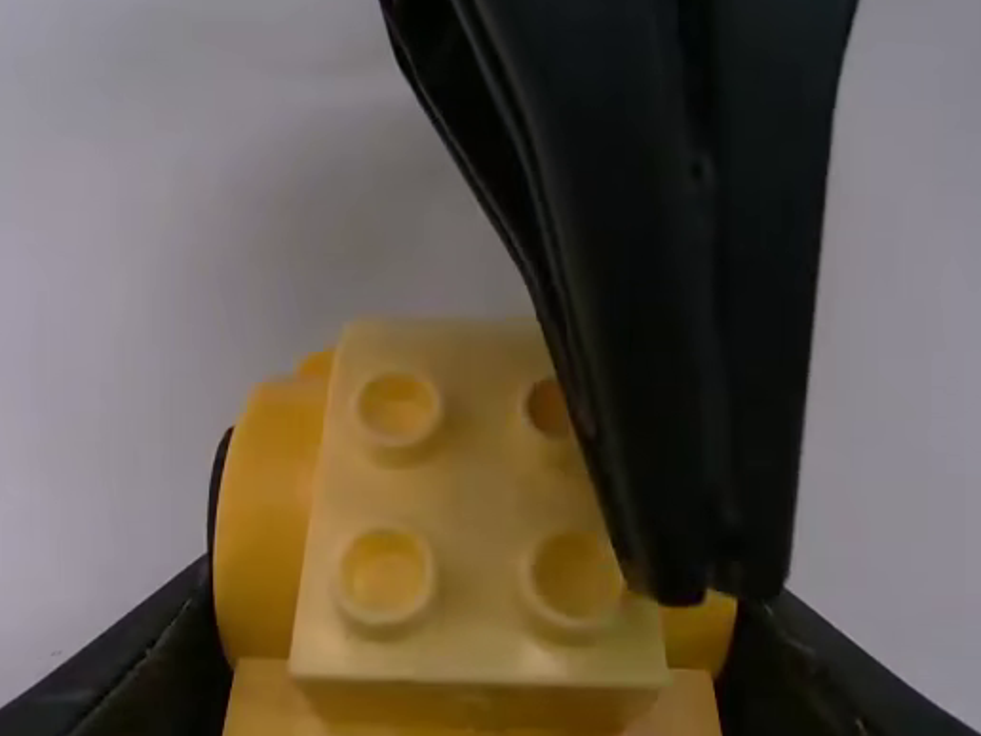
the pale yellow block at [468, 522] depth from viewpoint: 0.067 meters
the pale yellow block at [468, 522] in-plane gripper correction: 0.000 meters right and 0.027 meters up
